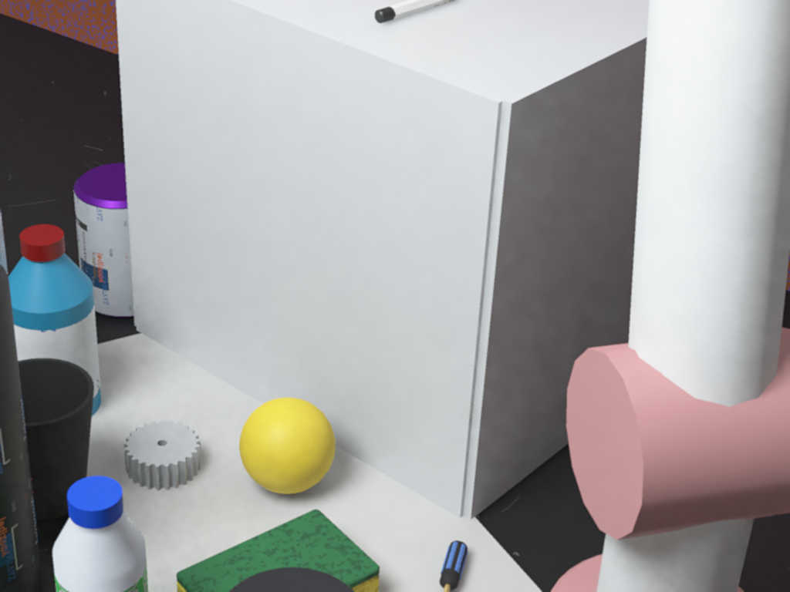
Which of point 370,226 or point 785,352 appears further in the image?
point 370,226

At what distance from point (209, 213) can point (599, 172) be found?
290 mm

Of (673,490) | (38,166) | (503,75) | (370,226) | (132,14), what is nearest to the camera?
(673,490)

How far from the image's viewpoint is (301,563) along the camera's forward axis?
91.6 centimetres

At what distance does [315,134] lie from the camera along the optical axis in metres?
0.949

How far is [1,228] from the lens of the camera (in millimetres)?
1034

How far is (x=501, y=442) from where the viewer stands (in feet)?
3.259

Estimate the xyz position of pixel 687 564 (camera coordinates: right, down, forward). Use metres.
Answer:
(0.161, 0.148, 0.800)

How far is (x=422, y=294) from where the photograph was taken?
94.1cm

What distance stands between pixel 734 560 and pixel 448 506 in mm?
247

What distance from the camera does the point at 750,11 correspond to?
67.6cm

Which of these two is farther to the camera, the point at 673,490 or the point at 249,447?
the point at 249,447

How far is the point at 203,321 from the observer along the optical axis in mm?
1113

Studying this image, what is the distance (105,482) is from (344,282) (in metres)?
0.244

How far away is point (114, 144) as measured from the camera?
1.466 metres

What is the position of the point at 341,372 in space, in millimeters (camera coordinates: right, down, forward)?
(-38, 54, 1027)

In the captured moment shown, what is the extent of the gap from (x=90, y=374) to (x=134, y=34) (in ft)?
0.815

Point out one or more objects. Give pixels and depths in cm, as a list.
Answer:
- screwdriver (453, 565): 94.4 cm
- ball (287, 445): 97.5 cm
